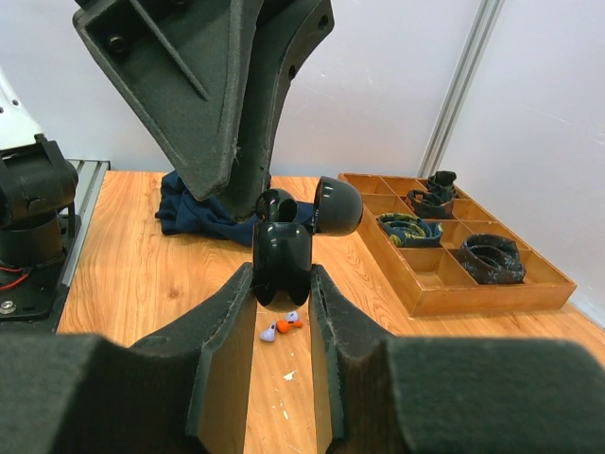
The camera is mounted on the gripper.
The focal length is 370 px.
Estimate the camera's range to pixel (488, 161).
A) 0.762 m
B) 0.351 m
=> A
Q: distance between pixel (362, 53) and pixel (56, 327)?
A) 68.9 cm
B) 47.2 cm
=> A
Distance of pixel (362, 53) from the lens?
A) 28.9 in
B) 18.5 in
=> A
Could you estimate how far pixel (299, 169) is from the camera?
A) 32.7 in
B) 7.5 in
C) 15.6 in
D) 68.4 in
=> A
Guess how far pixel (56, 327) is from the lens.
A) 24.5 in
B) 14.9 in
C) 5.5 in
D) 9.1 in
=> B
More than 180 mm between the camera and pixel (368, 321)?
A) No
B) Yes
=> A
